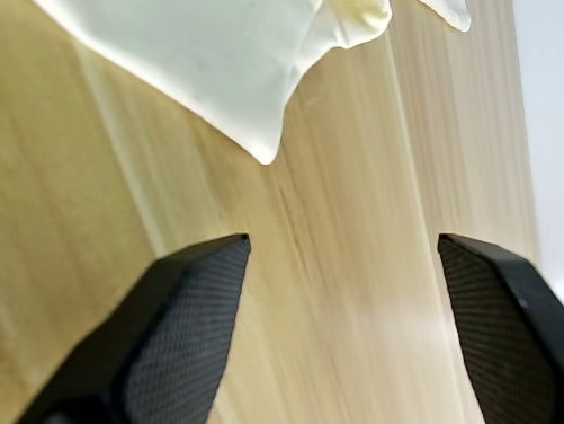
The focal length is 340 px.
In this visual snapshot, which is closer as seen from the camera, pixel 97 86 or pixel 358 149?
pixel 97 86

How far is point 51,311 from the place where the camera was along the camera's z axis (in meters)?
0.092

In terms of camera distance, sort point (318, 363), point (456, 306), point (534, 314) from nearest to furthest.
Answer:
point (534, 314) < point (456, 306) < point (318, 363)

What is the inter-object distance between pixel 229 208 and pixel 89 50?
0.198 feet

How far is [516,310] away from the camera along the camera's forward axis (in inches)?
2.28

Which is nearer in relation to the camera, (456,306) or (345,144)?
(456,306)

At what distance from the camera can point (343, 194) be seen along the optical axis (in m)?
0.179

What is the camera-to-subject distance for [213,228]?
0.121 metres

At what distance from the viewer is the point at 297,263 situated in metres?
0.151

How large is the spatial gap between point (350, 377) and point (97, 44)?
0.572 ft

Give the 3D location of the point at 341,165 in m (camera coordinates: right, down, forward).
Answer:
(0.032, -0.025, 0.179)

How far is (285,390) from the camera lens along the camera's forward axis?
14.1 centimetres

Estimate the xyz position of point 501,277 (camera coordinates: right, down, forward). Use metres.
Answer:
(0.043, 0.013, 0.064)

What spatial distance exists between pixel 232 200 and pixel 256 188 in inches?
0.49

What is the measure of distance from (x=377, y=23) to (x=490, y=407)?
0.180 metres

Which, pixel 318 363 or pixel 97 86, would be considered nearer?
pixel 97 86

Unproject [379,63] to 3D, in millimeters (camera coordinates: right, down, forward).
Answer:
(61, -92, 211)

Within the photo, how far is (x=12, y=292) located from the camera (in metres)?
0.088

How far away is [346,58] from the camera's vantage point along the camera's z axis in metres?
0.182

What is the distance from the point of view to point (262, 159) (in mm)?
132

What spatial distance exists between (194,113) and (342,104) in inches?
3.65

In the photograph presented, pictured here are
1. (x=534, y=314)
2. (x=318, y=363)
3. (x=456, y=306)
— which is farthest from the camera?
(x=318, y=363)

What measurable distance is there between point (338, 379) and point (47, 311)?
12.9 centimetres
